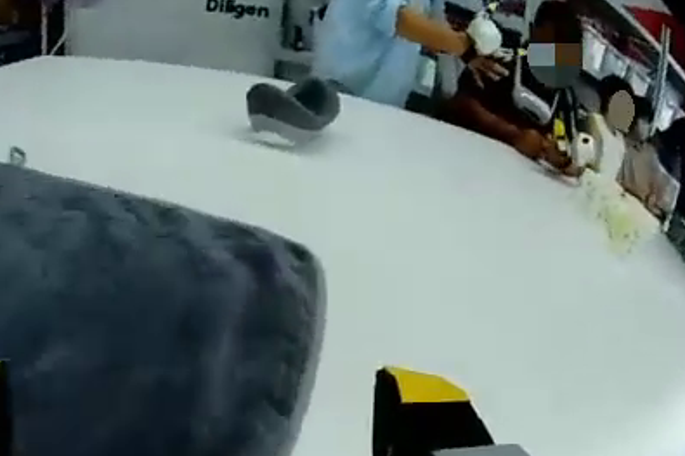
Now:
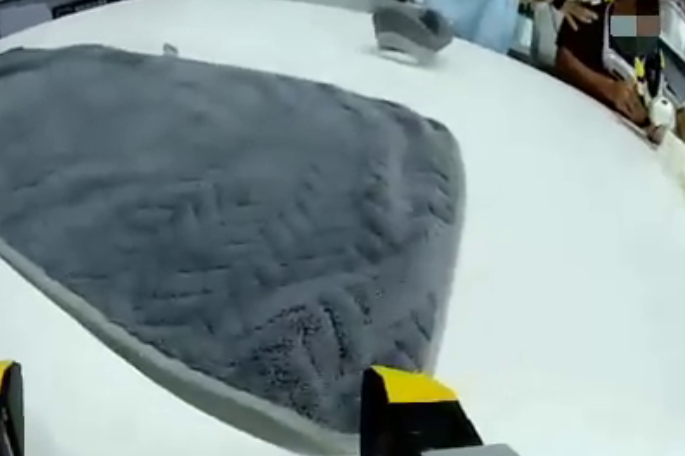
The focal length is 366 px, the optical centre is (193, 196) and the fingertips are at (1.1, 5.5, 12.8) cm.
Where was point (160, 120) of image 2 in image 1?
out of view
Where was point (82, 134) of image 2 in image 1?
out of view
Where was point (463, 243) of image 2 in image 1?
[307, 419]
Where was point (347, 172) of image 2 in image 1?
[167, 351]
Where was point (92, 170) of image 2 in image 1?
out of view
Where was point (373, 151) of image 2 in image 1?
[202, 318]
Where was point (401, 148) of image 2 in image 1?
[240, 307]
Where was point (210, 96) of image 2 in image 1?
[36, 231]
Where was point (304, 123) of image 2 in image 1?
[131, 273]
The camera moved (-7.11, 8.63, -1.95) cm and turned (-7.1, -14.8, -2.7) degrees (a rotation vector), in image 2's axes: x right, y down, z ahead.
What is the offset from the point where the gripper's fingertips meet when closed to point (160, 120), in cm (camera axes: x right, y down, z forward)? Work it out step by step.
In image 1: out of view, so can't triangulate
Depth ≈ 30.4 cm
Right of the camera = (x − centre x) × depth ÷ focal length = (160 − 193) × 30.4 ÷ 366 = -2.7 cm
Down from the camera = (y − centre y) × depth ÷ focal length = (120 − 196) × 30.4 ÷ 366 = -6.3 cm
From the fingertips = (right, down, depth) − fingertips = (-2.7, -6.3, 30.4) − (1.1, 5.5, 12.8) = (-3.8, -11.8, 17.6) cm
Would closing now pinch that exact spot? no
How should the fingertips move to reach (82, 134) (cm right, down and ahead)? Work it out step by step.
In image 1: out of view, so can't triangulate
Depth ≈ 29.3 cm
Right of the camera ≈ -9.3 cm
Down from the camera ≈ -5.2 cm
From the fingertips = (right, down, depth) − fingertips = (-9.3, -5.2, 29.3) − (1.1, 5.5, 12.8) = (-10.4, -10.7, 16.5) cm
Would closing now pinch that exact spot? no
